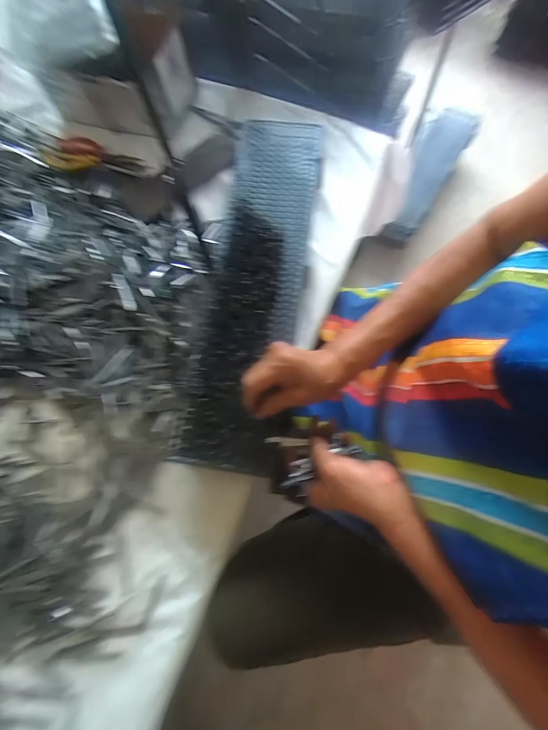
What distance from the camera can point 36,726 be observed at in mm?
376

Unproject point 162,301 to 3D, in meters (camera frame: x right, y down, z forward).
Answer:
(-0.183, -0.105, 0.530)

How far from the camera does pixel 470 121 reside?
1219mm

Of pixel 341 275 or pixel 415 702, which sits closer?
pixel 341 275

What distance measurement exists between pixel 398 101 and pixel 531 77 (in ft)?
3.413

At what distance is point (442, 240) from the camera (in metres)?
1.330

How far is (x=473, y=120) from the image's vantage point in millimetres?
1217

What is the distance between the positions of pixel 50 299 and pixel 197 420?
0.348m

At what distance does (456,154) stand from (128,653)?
5.594 feet

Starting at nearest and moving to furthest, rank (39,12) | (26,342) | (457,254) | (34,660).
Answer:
(457,254) < (34,660) < (26,342) < (39,12)

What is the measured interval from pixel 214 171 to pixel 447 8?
6.011ft

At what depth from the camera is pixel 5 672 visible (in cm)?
39.4

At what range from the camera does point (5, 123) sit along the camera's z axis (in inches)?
28.25

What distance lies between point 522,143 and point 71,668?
2.032 meters

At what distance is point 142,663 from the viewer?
15.42 inches

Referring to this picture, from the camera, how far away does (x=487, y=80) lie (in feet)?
4.799

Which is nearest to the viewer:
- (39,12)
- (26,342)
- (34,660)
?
(34,660)

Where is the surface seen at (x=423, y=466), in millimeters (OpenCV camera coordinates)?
(133, 90, 286)

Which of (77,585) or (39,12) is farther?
(39,12)

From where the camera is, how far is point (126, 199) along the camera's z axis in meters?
0.627

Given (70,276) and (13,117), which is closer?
(70,276)

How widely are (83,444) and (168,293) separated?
267 millimetres

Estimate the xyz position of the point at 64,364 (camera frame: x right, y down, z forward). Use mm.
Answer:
(-337, -1, 517)
